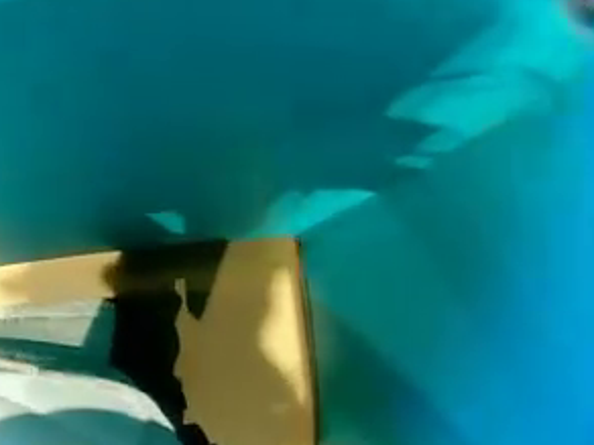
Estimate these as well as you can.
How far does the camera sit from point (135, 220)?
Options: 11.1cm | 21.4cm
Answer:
11.1cm
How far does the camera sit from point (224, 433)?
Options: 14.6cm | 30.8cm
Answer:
14.6cm
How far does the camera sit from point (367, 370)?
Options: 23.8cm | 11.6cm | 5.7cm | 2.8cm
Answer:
11.6cm
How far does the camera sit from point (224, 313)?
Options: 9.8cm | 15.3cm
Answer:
15.3cm
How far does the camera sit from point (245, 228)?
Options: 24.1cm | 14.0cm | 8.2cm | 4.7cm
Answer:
14.0cm
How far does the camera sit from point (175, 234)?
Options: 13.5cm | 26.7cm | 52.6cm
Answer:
13.5cm
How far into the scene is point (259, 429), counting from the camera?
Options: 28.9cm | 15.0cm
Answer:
15.0cm
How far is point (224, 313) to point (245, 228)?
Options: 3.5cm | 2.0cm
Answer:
3.5cm
